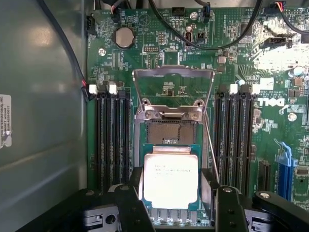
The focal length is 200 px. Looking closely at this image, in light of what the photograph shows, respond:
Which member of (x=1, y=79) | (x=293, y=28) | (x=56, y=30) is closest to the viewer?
(x=1, y=79)

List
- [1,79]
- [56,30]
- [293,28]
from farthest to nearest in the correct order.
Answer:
1. [293,28]
2. [56,30]
3. [1,79]

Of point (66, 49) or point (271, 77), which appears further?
point (271, 77)

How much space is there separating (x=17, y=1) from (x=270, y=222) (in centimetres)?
18.4

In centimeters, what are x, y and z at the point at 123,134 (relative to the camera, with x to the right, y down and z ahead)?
(-3.4, 2.0, 21.7)

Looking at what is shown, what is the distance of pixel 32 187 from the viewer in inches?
5.53

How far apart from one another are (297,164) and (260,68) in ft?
0.347

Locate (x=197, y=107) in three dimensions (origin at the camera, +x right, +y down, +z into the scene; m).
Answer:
(0.044, -0.008, 0.205)

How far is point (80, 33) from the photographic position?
0.206 metres

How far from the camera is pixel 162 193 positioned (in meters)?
0.142

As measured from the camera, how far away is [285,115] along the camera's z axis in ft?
0.658

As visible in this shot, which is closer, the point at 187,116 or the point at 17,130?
the point at 17,130

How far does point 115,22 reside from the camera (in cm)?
21.0

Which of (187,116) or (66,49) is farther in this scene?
(187,116)

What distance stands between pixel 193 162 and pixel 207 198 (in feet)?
0.093

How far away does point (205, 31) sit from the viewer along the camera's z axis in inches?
8.01

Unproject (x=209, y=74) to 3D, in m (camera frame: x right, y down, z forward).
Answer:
(0.041, -0.031, 0.147)

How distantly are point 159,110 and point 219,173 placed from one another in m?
0.091

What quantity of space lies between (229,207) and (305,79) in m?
0.180

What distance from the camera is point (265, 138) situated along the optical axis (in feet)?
0.669

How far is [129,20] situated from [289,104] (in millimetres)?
186

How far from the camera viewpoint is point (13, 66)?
0.394ft

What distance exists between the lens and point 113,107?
0.213 metres
